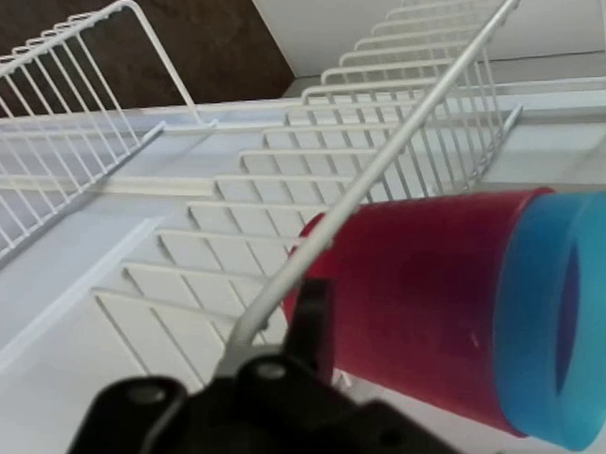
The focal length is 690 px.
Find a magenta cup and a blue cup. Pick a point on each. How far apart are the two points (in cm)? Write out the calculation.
Magenta cup: at (416, 302), depth ≈ 19.6 cm
Blue cup: at (530, 329), depth ≈ 17.8 cm
Offset in the image plane ≈ 2.9 cm
Depth offset = 19.6 − 17.8 = 1.8 cm
Straight-line distance = √(offset in the image plane² + depth offset²) = √(2.9² + 1.8²) = 3.4 cm
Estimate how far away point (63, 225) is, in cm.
51.5
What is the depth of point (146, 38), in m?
1.044
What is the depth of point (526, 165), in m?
0.376
